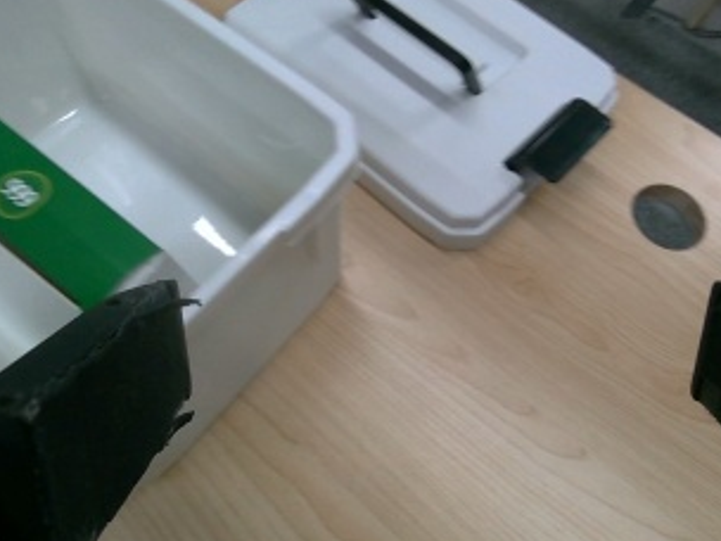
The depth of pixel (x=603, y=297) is 0.296 meters.
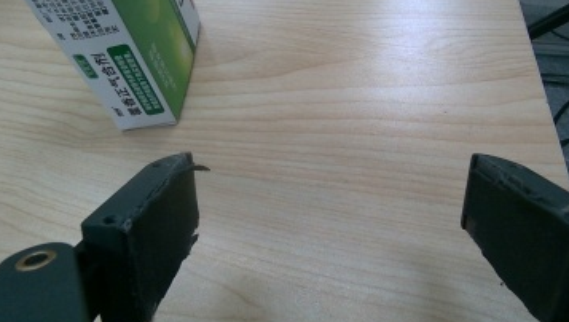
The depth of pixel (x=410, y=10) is 0.207 meters.
